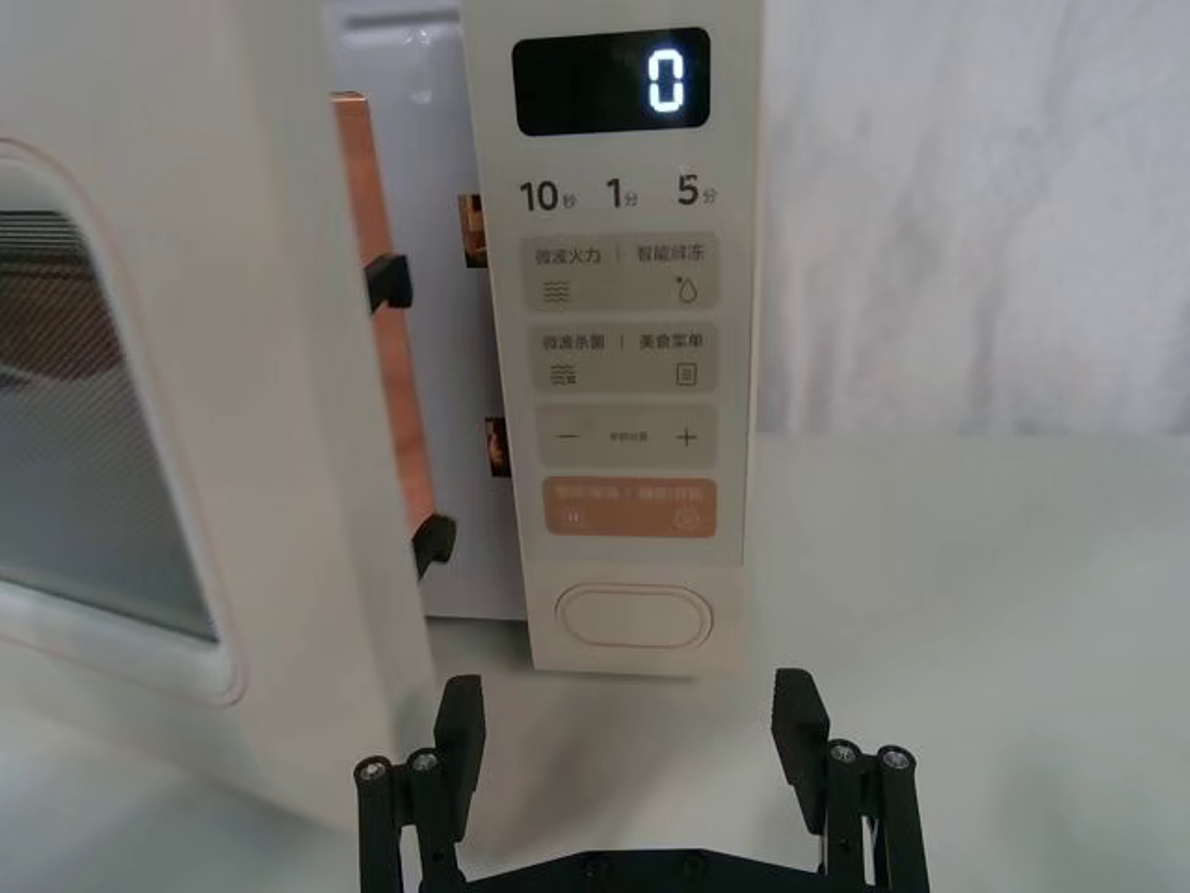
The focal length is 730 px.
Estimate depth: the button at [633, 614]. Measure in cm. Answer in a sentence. The distance between the lens and the button at [633, 614] is 26.6cm.
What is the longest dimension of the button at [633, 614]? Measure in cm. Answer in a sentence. At full length, the button at [633, 614] measures close to 5.8cm.
